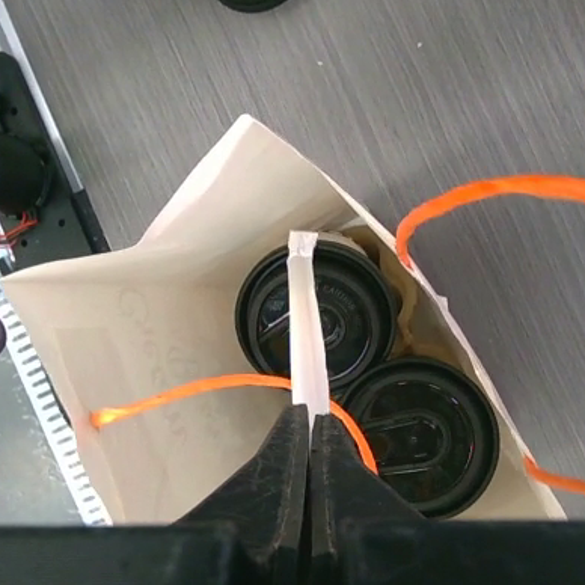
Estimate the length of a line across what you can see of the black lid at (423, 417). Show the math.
True size: about 8.4 cm
Opposite edges: (393, 360), (469, 504)
Size in pixels = sqrt((469 - 393)^2 + (504 - 360)^2) = 163 px
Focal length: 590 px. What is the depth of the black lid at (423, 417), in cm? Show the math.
Depth = focal length * true size / size in pixels = 590 * 8.4 / 163 = 30.4 cm
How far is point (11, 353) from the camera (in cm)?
52.1
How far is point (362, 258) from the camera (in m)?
0.31
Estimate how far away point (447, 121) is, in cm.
42.2
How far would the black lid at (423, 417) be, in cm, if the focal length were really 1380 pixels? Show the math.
Depth = focal length * true size / size in pixels = 1380 * 8.4 / 163 = 71.1 cm
